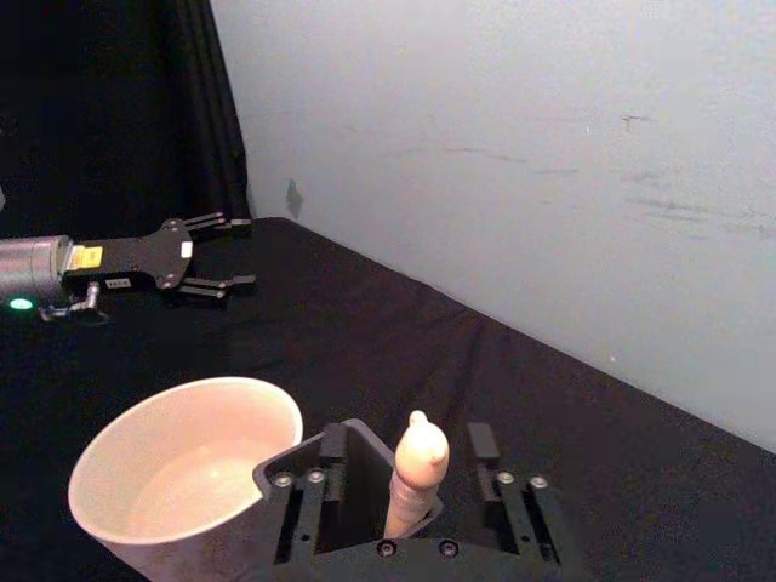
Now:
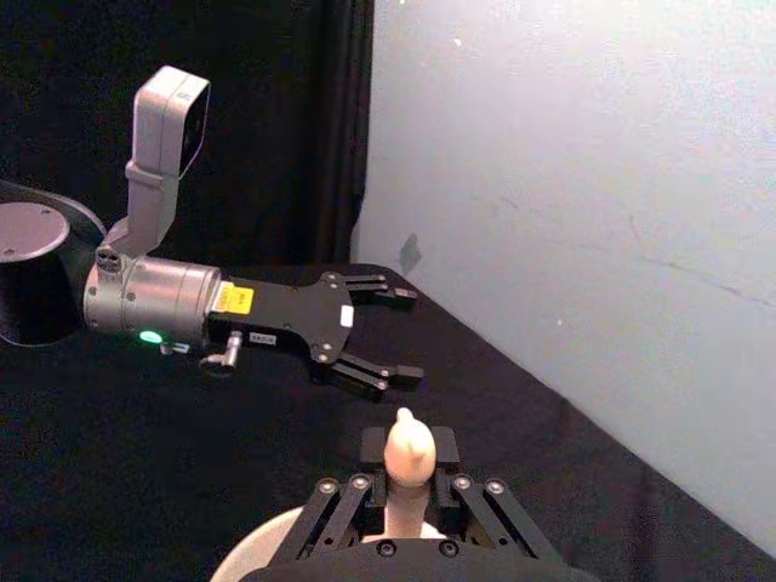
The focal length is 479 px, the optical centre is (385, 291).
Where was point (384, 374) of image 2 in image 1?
[222, 285]
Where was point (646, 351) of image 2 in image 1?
[468, 225]
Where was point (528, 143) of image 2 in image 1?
[349, 72]
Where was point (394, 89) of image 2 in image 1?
[239, 46]
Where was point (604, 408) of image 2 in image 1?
[454, 282]
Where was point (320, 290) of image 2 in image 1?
[163, 235]
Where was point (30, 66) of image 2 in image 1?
out of view
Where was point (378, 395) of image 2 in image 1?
[222, 303]
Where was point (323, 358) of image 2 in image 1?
[167, 284]
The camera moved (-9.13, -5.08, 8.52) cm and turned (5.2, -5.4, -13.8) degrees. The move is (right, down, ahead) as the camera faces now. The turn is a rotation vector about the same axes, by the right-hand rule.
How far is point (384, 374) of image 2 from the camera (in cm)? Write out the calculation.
Match in image 1: (222, 285)
Lens distortion: small
Corrected for the turn = (222, 285) rotated by (-5.2, 5.4, 13.8) degrees = (271, 295)
Parallax in x = 271 - 384 = -113 px
Pixels from centre = 271 - 385 = -114 px
Depth = (focal length · move right - pixels from centre · move ahead) / parallax = (479 · (-9.13) - (-114) · 8.52) / (-113) = (-4373.27 - (-971.28)) / (-113) = -3401.99 / (-113) = 30.1 cm
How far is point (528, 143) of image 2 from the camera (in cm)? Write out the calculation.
Match in image 1: (349, 72)
Lens distortion: small
Corrected for the turn = (349, 72) rotated by (-5.2, 5.4, 13.8) degrees = (441, 125)
Parallax in x = 441 - 528 = -87 px
Pixels from centre = 441 - 385 = 56 px
Depth = (focal length · move right - pixels from centre · move ahead) / parallax = (479 · (-9.13) - 56 · 8.52) / (-87) = (-4373.27 - 477.12) / (-87) = -4850.39 / (-87) = 55.8 cm
